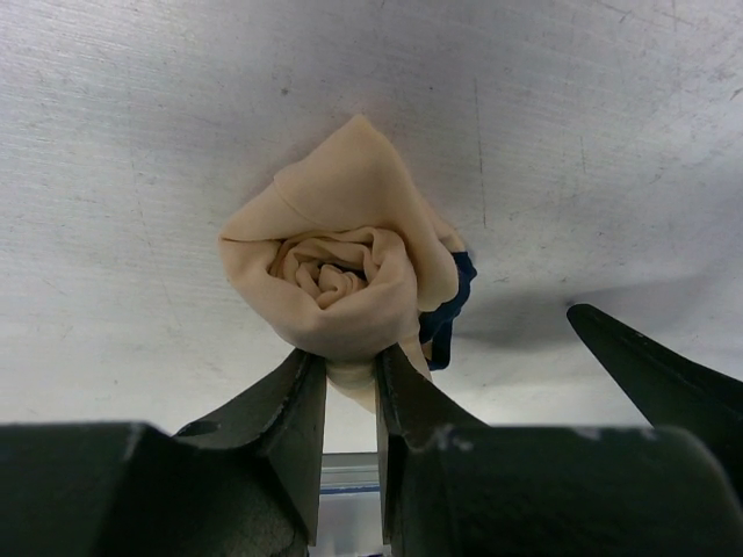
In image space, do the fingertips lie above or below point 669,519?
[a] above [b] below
[a] above
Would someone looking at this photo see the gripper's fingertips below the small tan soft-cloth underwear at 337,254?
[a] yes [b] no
[a] yes
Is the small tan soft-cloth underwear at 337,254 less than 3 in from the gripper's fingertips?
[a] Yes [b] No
[a] Yes
